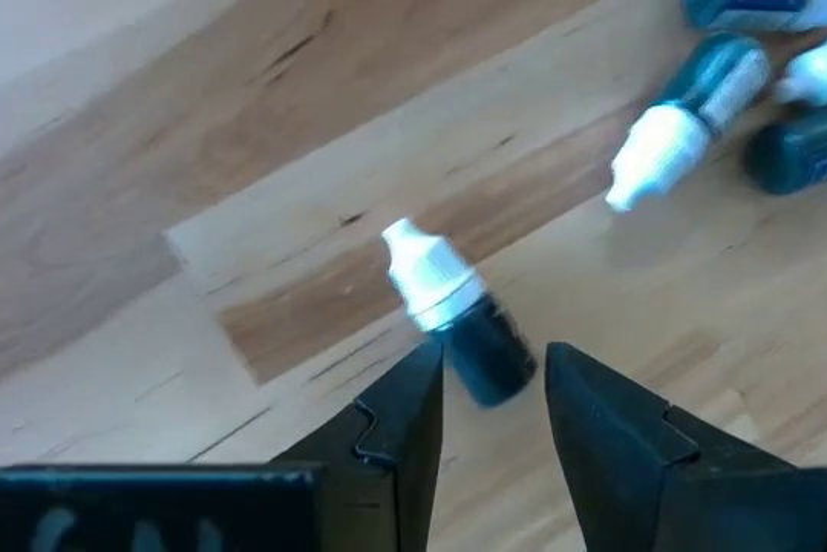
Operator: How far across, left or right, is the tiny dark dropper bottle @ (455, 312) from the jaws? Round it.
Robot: 1 cm left, roughly.
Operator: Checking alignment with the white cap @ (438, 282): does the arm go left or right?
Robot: Left, judging by the image.
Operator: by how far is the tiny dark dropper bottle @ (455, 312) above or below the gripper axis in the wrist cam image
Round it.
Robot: Should be 1 cm up.
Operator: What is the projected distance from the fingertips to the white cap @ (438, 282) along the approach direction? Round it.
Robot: About 1 cm along the axis.
